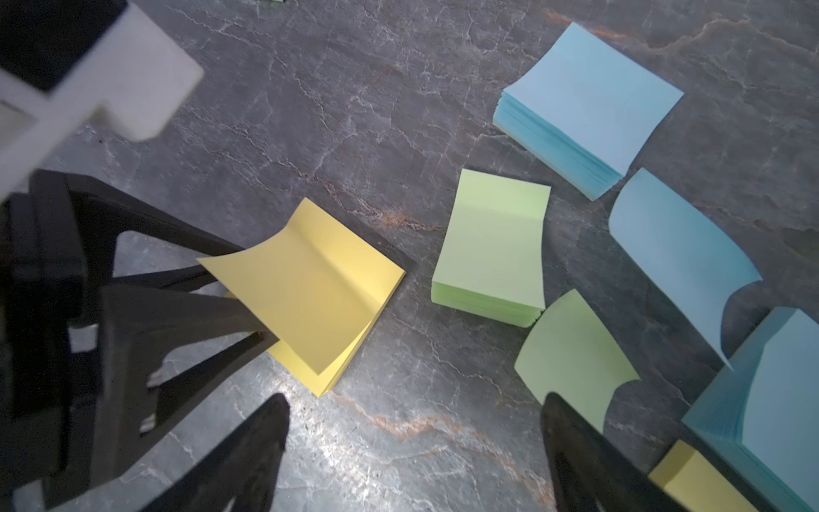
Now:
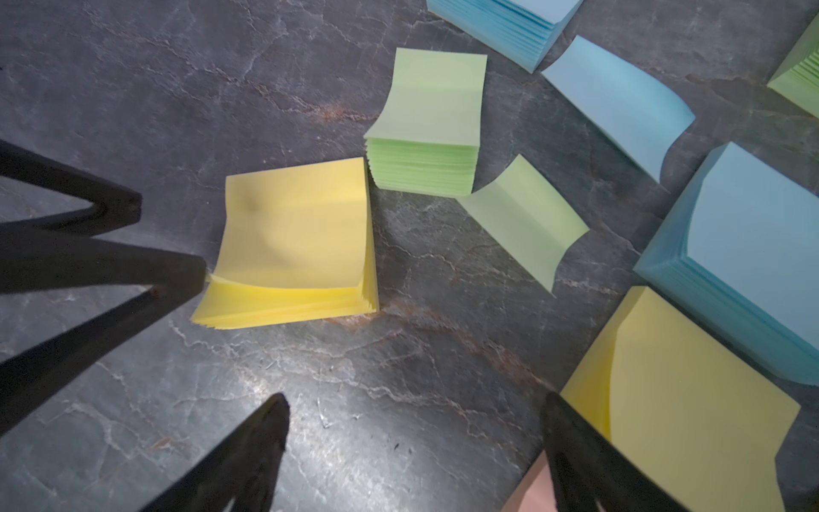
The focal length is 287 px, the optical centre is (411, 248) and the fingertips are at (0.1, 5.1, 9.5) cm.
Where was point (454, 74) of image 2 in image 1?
[516, 201]
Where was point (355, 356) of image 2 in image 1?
[401, 466]
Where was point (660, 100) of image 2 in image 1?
[726, 255]
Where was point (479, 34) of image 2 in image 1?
[542, 157]
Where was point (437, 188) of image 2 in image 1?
[491, 315]
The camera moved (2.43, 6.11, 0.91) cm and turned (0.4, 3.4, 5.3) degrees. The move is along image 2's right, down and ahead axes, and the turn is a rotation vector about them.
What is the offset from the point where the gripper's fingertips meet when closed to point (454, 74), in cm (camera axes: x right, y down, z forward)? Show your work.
In image 1: (516, 201)
Lens distortion: small
Without the rotation = (516, 201) rotated by (-0.4, -3.4, -5.3) degrees = (492, 195)
Shift in y = 195 - 74 = 121 px
Pixels from centre = 195 - 248 = -53 px
Depth = (focal length × move down - pixels from centre × move ahead) / shift = (287 × 6.11 - (-53) × 0.91) / 121 = (1753.57 - (-48.23)) / 121 = 1801.8 / 121 = 14.9 cm
Right of the camera ≈ 2.2 cm
Down from the camera ≈ -8.4 cm
From the fingertips = (right, down, depth) - fingertips = (2.2, -8.4, 14.9) - (0.1, 5.1, 9.5) = (2.1, -13.5, 5.4) cm
Between the fingers? no
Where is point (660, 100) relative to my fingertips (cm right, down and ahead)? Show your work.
In image 1: (726, 255)
Lens distortion: small, but non-square pixels can throw off triangulation
Depth by eye ≈ 14.9 cm
Right of the camera ≈ 13.0 cm
Down from the camera ≈ -7.2 cm
From the fingertips = (right, down, depth) - fingertips = (13.0, -7.2, 14.9) - (0.1, 5.1, 9.5) = (12.9, -12.3, 5.4) cm
Between the fingers? no
